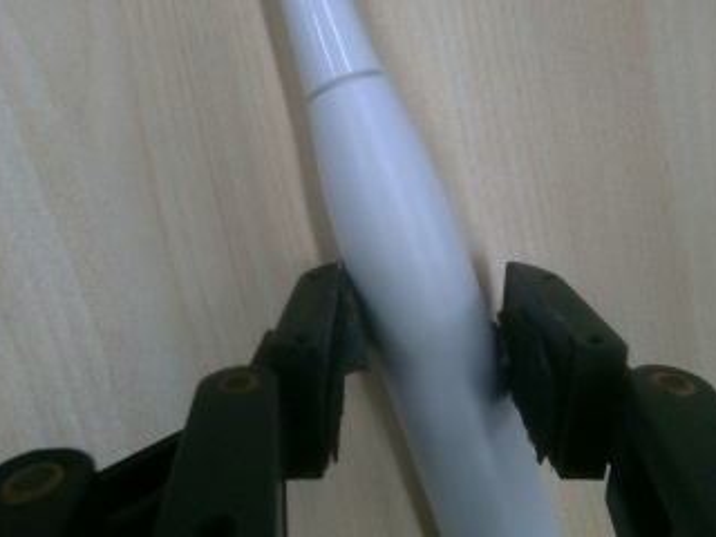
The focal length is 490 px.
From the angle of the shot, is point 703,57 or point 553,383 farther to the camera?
point 703,57

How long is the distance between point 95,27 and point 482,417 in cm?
11.3

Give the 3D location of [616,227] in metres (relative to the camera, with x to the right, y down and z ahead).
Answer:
(0.066, -0.011, 0.121)

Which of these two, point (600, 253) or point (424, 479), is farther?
point (600, 253)

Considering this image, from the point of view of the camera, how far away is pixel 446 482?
0.301 feet

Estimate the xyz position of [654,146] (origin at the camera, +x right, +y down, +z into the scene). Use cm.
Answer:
(7.5, -3.1, 11.9)

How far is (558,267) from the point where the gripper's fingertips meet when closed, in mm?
40

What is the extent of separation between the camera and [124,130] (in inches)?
4.29

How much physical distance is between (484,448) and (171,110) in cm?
9.6

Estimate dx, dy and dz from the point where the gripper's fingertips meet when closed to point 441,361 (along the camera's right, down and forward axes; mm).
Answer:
(1, 10, -24)

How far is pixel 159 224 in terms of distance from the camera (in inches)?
4.42

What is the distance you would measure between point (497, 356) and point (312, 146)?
6.1 centimetres

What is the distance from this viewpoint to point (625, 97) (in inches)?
4.60

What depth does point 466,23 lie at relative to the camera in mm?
112

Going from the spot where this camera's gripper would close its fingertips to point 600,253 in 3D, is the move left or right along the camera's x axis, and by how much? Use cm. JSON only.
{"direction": "right", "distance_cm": 4.9}

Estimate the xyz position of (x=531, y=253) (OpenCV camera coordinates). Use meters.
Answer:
(0.044, -0.004, 0.121)

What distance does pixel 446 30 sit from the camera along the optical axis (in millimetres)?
112

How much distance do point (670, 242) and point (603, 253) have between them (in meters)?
0.019

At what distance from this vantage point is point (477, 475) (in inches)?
3.52

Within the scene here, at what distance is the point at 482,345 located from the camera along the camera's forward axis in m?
0.090

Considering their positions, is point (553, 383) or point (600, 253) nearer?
point (553, 383)

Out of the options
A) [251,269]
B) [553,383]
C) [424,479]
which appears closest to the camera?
[553,383]

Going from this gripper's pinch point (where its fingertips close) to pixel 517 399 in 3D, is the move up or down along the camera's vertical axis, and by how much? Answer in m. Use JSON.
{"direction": "down", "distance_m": 0.017}

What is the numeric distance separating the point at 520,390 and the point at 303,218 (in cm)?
6.1

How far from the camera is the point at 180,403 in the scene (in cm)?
12.2

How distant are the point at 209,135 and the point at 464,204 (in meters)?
0.062

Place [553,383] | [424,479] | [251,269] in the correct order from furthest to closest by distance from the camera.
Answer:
1. [251,269]
2. [424,479]
3. [553,383]
